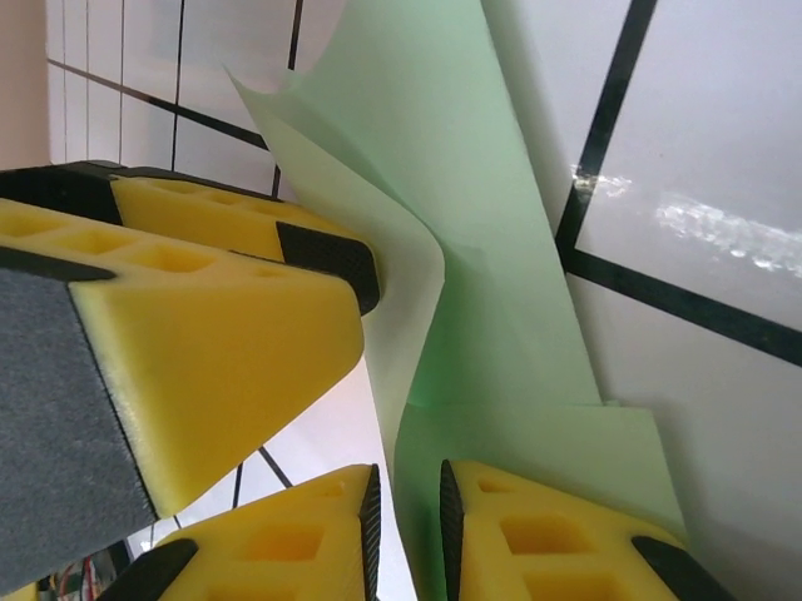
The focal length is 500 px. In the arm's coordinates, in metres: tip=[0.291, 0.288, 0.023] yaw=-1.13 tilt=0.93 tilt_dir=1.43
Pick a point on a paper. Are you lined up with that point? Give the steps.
Paper: pixel (476, 226)
Spot straight below the gripper: (445, 476)
Error right in the picture ≈ 0.009 m
Error up in the picture ≈ 0.049 m
Picture right, in the arm's axes = (cos(yaw), sin(yaw)) = (cos(-1.13), sin(-1.13)) = (0.427, -0.904)
Picture up, in the arm's axes = (-sin(yaw), cos(yaw)) = (0.904, 0.427)
Move = error right × picture right + error up × picture up = 0.009 × (0.427, -0.904) + 0.049 × (0.904, 0.427) = (0.048, 0.013) m
New position = tip + move = (0.291, 0.288) + (0.048, 0.013) = (0.339, 0.301) m
Length of the move = √(0.048² + 0.013²) = 0.050 m
Lined up (within 0.02 m)? 0.050 ≥ 0.02, so no
